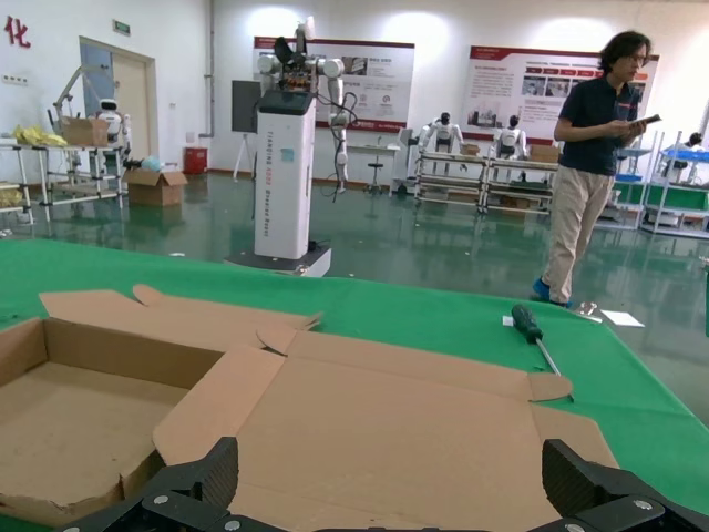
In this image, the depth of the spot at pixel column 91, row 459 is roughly 0.35 m.
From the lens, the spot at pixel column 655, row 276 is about 3.83 m away.
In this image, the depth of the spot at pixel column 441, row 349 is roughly 0.60 m.
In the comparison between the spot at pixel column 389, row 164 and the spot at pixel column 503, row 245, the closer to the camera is the spot at pixel column 503, row 245.
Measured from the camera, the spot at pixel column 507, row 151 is 6.03 m away.
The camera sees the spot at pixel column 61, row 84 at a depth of 5.21 m.
